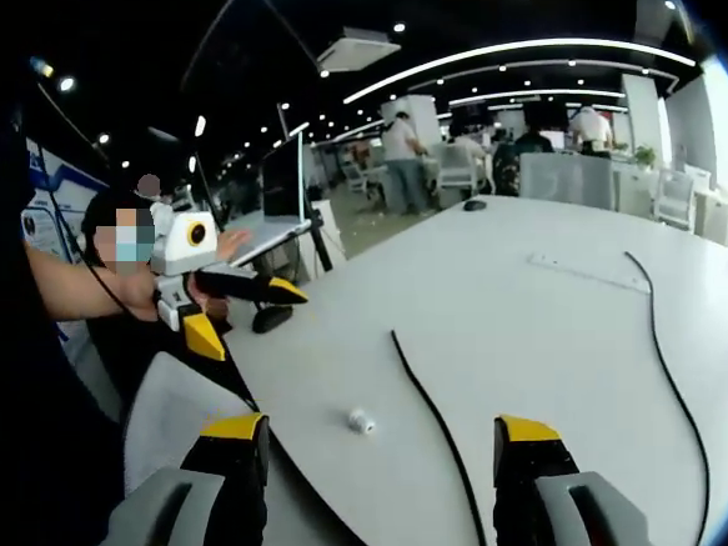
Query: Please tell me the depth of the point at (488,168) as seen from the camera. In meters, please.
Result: Around 2.90 m.
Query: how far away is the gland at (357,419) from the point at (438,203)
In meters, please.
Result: It's about 3.50 m.
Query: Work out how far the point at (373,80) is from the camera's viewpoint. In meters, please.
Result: 3.83 m.
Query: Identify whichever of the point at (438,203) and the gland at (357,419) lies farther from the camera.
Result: Looks like the point at (438,203).
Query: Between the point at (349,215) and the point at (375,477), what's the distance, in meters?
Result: Approximately 4.44 m.
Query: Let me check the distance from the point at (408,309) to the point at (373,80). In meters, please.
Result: Close to 4.88 m.
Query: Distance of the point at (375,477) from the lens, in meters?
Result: 0.21 m, roughly.
